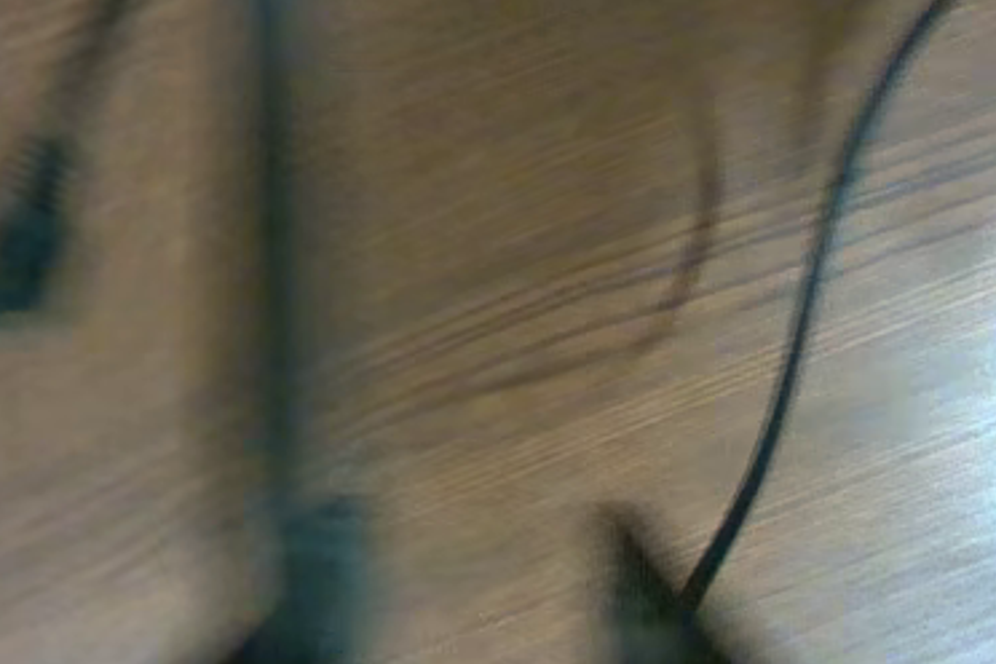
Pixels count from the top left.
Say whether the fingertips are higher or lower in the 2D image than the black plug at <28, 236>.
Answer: Lower
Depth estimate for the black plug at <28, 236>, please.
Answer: 29.4 cm
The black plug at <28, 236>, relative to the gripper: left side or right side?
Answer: Left
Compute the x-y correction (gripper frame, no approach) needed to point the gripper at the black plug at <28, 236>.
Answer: Left 16.1 cm, then down 5.7 cm
